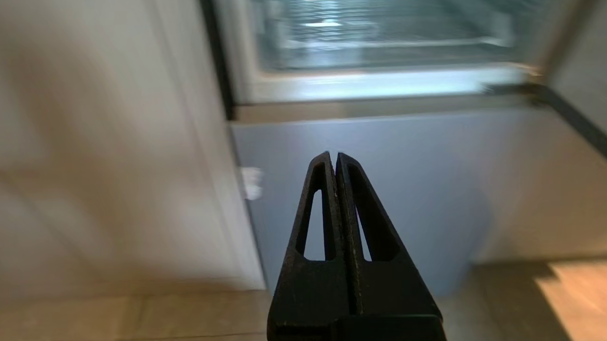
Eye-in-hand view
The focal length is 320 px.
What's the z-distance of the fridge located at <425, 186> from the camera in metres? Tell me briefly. Roughly 0.72 m from the viewpoint.
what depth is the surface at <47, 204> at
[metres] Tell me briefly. Estimated at 0.81 m.
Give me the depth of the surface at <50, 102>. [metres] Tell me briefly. Looks like 0.62 m.
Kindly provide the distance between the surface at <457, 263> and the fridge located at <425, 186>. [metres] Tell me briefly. Looks like 0.39 m.
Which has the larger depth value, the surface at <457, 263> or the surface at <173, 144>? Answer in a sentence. That's the surface at <457, 263>.
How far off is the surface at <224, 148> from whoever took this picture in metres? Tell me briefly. About 0.72 m.
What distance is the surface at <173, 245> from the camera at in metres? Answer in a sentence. The depth is 0.96 m.
